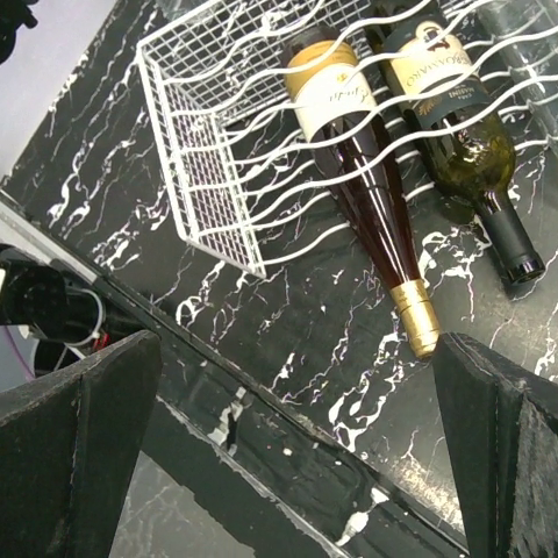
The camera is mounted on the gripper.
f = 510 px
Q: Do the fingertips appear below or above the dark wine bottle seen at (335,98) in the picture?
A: Below.
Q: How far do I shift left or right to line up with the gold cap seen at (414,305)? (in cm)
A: 9 centimeters to the right.
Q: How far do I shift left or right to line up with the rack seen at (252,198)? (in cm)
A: 7 centimeters to the left.
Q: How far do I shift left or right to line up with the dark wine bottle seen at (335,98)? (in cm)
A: 2 centimeters to the right.
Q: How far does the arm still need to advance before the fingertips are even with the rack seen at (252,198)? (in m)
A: 0.34 meters.
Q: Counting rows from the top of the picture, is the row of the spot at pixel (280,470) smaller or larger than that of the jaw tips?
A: Larger.
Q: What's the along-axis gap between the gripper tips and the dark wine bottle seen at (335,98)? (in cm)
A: 33 centimeters.
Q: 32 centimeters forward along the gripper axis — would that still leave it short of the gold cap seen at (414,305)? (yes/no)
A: No.
